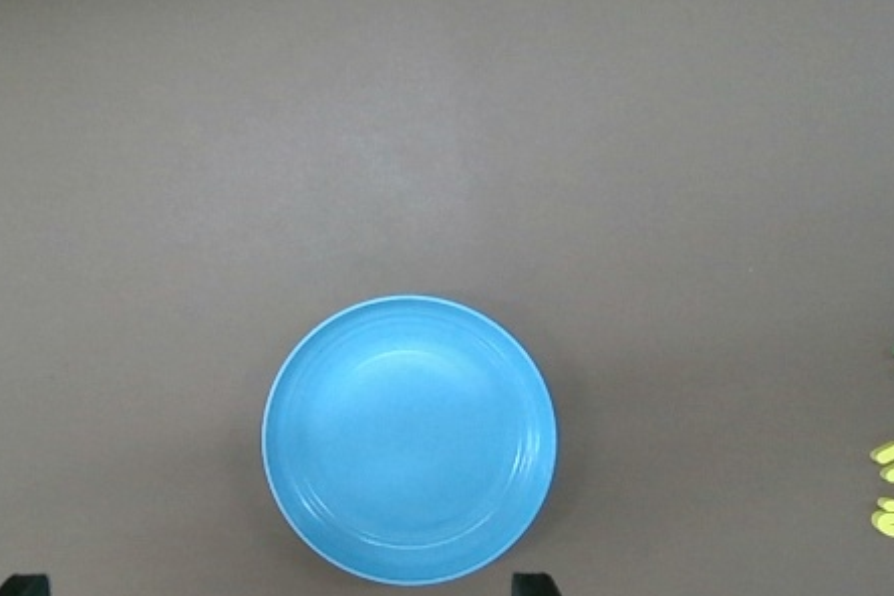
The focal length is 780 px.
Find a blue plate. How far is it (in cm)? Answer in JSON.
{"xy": [409, 417], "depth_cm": 54.3}
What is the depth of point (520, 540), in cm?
54.6
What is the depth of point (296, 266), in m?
0.548
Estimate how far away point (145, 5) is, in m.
0.548
